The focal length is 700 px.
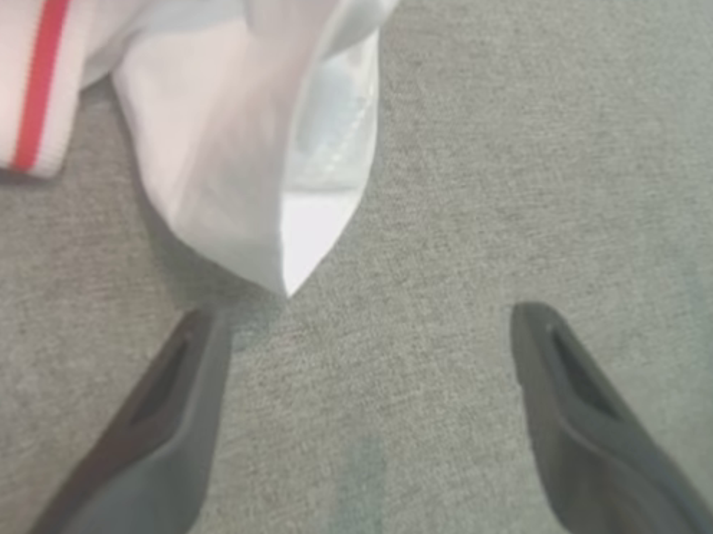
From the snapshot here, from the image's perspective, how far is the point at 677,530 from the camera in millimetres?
63

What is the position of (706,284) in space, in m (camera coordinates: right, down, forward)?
(0.107, 0.006, 0.213)

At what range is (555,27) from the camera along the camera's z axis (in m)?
0.237

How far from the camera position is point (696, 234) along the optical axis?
0.222 m

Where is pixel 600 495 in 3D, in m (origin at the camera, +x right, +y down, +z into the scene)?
(0.025, 0.024, 0.072)

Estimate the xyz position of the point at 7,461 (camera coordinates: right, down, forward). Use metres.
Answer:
(-0.052, 0.029, 0.107)

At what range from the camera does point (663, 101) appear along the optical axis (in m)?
0.251

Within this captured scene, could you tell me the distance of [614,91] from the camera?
23.8 centimetres

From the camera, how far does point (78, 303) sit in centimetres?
12.2

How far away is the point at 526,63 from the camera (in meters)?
0.219

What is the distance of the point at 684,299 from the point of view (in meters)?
0.204

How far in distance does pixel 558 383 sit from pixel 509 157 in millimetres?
121

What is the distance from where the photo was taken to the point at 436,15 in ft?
0.680
